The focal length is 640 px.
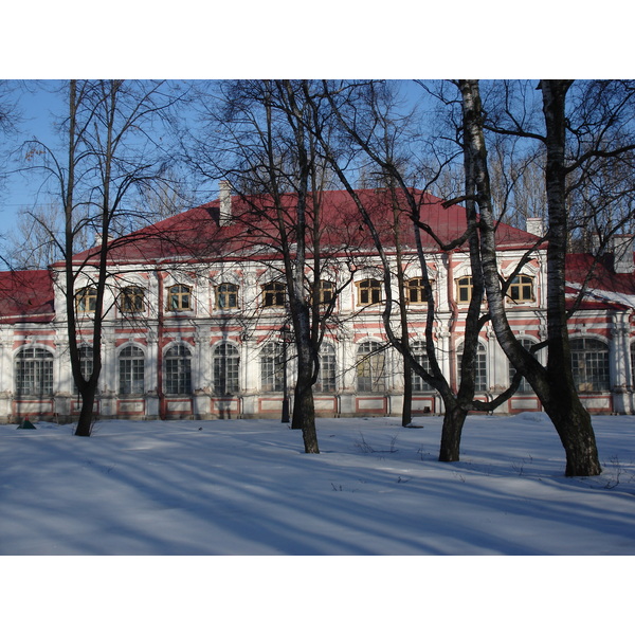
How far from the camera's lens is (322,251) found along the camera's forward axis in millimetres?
24062

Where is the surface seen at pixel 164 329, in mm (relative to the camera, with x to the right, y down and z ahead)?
(-7318, 582, 30734)

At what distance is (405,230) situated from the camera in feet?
75.5

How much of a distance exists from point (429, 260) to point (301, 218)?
17562 mm

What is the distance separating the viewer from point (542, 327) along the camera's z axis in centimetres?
2850

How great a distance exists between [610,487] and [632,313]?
75.9 ft

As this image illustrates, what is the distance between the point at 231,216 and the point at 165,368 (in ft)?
56.3

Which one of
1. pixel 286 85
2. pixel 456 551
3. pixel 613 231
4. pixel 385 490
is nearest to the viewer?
pixel 456 551

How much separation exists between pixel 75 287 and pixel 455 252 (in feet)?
61.1

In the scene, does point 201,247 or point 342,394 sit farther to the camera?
point 342,394

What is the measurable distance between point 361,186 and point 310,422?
445 inches

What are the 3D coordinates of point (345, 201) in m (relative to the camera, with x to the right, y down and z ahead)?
(1.11, -4.59, 25.44)

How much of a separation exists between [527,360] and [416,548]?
4.23 m

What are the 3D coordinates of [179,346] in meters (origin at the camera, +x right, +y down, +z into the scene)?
(-6.63, 1.40, 30.81)

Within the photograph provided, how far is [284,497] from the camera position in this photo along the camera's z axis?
24.4 feet

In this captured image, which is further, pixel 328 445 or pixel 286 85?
pixel 328 445

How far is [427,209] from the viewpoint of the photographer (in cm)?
3016

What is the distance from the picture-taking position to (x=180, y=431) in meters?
20.0

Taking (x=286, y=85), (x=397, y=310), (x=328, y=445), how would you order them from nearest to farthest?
(x=286, y=85) < (x=328, y=445) < (x=397, y=310)

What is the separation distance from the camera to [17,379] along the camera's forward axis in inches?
1250

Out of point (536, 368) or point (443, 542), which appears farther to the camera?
point (536, 368)

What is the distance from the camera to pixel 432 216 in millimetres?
30047

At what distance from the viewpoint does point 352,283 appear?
29781mm
